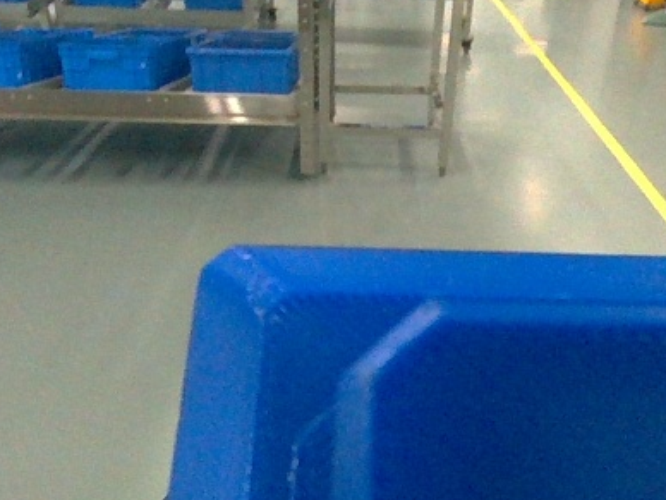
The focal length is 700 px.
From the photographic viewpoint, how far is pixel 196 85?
2.391 m

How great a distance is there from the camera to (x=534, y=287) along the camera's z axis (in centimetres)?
6.2

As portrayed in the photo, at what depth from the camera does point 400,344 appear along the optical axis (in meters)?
0.053

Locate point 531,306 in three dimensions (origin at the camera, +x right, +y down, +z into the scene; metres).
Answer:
(0.016, 0.005, 0.056)

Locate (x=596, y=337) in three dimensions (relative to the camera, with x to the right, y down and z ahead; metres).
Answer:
(0.021, 0.007, 0.054)

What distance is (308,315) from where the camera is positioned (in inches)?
2.67

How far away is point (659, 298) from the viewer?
0.059m

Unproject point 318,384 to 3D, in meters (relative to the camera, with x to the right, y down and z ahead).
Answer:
(-0.001, 0.013, 0.068)

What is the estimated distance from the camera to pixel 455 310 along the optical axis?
0.055 meters

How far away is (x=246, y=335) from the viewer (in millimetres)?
69

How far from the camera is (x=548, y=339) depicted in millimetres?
54

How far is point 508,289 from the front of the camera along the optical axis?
6.1cm
